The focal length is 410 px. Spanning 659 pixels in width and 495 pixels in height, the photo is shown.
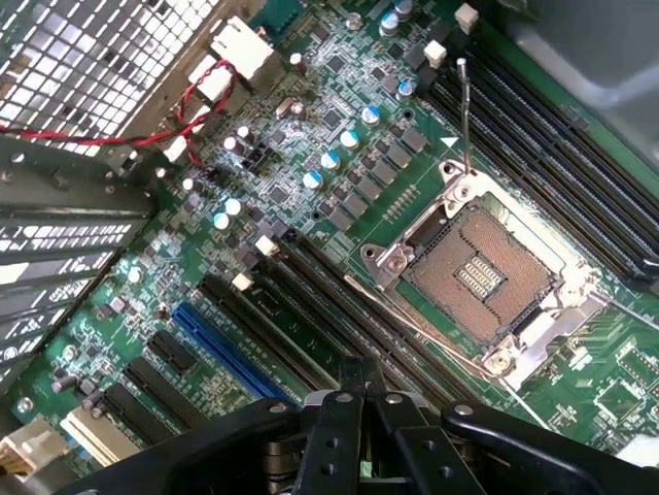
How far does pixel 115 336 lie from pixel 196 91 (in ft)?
0.444

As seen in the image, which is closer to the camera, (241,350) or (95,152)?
(95,152)

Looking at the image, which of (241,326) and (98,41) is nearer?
(98,41)

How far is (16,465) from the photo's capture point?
196 millimetres

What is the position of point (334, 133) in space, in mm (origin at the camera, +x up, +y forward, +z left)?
(58, 200, -3)

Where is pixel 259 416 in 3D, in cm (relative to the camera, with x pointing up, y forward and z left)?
(-4.0, 9.9, 1.7)

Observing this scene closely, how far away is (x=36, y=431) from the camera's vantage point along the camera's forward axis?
0.215 metres

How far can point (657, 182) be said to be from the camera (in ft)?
0.609

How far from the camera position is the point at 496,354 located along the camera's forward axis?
0.195 meters

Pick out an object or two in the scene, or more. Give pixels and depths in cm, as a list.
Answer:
- empty CPU socket (484, 270): 19.7 cm
- motherboard (340, 155): 20.0 cm

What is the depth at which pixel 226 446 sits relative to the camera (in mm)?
87

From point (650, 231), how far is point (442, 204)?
0.097 m

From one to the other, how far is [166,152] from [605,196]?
0.207 m

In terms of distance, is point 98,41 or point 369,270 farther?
point 369,270

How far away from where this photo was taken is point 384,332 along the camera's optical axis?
8.03 inches

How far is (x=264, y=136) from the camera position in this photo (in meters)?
0.203

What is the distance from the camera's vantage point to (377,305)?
0.202m

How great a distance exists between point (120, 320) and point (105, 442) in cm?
6.3
